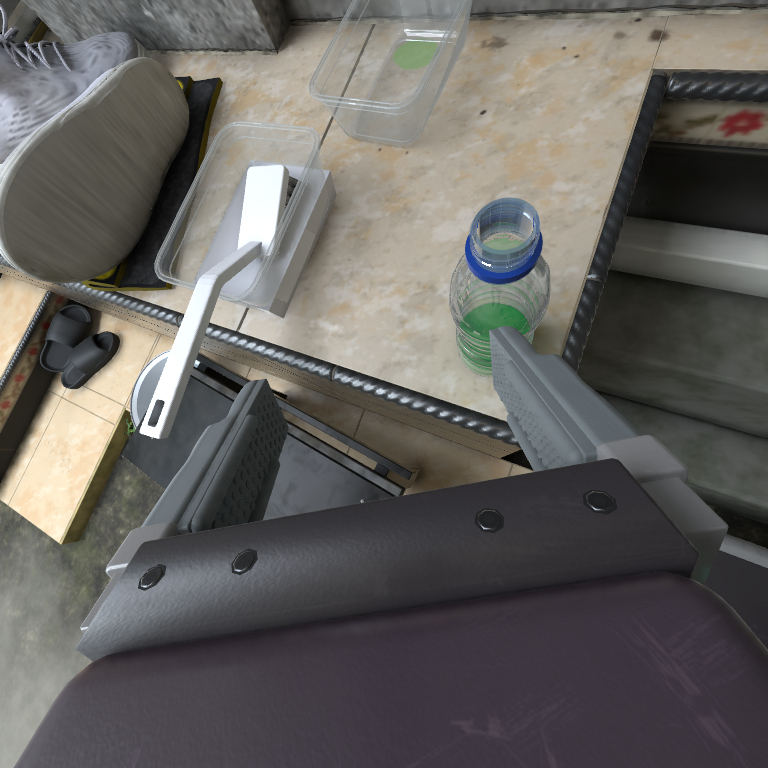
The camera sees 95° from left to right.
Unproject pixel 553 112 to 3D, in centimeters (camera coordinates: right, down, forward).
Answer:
(15.6, -25.1, 32.4)

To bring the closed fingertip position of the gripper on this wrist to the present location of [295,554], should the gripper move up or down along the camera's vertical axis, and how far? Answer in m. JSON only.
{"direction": "down", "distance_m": 0.030}

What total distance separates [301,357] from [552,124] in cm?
31.6

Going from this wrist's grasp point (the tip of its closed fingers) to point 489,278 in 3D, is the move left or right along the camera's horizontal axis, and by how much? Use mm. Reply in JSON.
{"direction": "right", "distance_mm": 47}

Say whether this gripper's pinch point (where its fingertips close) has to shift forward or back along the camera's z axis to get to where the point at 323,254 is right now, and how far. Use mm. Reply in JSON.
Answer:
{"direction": "forward", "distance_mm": 202}

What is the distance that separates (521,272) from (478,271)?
18 mm

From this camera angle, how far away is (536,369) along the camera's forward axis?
10.9 cm

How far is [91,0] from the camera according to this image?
0.468 meters

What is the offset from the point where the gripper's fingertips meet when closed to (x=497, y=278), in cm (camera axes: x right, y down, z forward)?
(5.0, -4.5, -0.3)

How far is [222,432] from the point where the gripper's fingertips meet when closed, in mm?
66

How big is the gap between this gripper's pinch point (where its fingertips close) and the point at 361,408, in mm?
814

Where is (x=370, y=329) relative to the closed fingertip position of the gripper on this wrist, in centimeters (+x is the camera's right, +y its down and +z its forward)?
(-1.1, -4.9, 16.9)

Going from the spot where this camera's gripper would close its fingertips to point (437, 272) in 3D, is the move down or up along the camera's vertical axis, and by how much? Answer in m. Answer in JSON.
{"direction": "up", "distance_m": 0.100}

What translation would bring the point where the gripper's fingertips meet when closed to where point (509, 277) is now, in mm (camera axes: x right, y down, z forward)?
(55, -45, -4)

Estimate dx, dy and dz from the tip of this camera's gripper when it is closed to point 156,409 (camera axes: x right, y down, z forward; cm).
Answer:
(-17.3, 2.0, 11.5)

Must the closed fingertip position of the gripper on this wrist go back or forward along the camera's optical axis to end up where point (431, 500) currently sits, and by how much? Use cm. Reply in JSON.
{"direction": "back", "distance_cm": 8.9}

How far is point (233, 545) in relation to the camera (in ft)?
0.215

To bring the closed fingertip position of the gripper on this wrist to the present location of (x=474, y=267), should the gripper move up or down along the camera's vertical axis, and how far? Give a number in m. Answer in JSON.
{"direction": "up", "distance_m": 0.051}

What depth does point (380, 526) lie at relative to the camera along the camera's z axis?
0.062m

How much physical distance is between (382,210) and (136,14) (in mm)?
468
